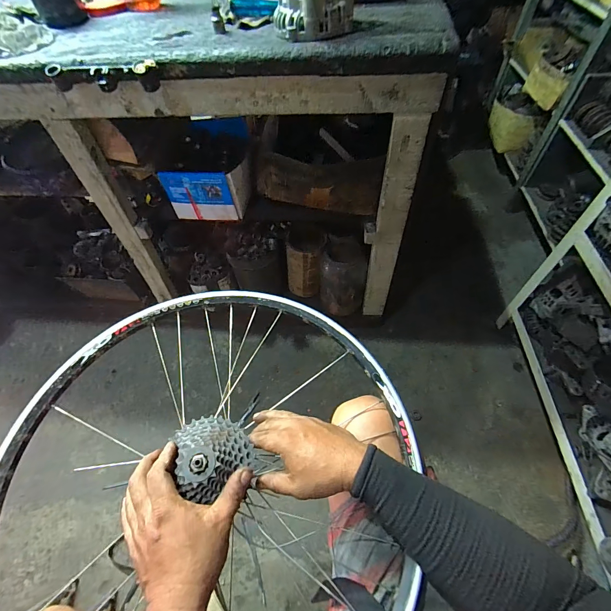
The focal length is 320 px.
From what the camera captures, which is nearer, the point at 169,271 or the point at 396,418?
the point at 396,418

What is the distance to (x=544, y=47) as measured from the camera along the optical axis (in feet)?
4.522

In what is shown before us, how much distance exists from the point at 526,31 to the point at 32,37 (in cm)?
182.4

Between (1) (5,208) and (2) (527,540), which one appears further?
(1) (5,208)

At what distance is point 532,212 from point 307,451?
146.8 cm

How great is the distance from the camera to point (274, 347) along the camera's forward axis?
1156mm

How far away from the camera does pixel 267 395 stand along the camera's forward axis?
105.5cm

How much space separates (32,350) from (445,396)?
4.857ft

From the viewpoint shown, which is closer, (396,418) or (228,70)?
(396,418)

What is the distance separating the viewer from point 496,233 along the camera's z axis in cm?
158.5

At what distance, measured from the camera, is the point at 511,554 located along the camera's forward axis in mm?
322

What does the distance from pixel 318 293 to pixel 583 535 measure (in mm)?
933

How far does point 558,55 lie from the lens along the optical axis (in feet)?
3.999

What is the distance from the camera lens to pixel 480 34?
172.5 cm

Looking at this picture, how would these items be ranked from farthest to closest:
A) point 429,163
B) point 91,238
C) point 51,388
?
point 429,163
point 91,238
point 51,388

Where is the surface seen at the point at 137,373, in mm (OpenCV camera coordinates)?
(-583, 235, 1119)

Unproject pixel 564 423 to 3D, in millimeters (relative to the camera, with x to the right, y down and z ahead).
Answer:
(661, 301, 824)

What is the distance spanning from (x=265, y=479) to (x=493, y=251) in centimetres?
130.3

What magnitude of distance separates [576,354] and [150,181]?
1.181 meters

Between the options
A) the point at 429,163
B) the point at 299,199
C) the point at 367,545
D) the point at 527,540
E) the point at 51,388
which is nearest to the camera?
the point at 527,540

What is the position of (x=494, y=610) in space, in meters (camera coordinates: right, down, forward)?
(0.182, 0.293, 0.311)

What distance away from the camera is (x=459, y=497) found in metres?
0.365

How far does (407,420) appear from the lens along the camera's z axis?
463 mm
